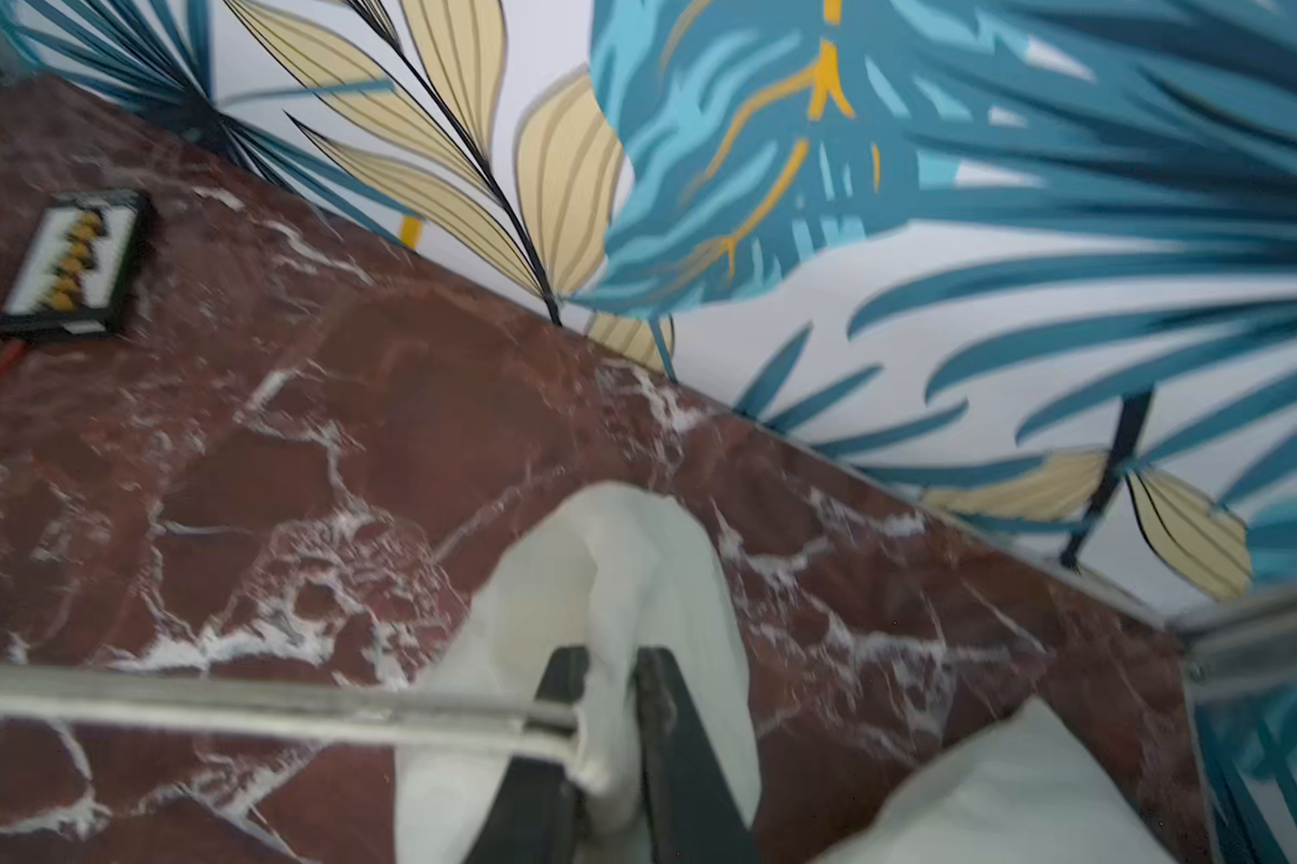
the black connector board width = 78 mm.
